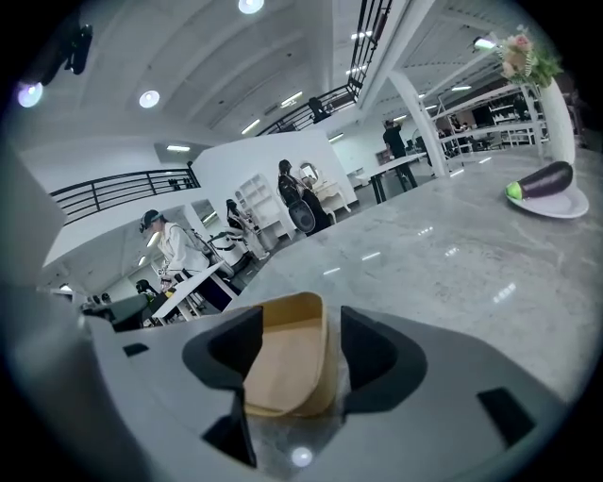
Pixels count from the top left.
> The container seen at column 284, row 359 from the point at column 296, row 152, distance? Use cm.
Just about 373.7 cm.
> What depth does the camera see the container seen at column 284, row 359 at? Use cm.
I'd say 14.4 cm.
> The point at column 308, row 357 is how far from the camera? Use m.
Estimated at 0.137 m.
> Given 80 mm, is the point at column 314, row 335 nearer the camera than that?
No.
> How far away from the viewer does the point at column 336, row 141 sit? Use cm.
455.7 cm, roughly.
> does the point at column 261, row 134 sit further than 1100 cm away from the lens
No.
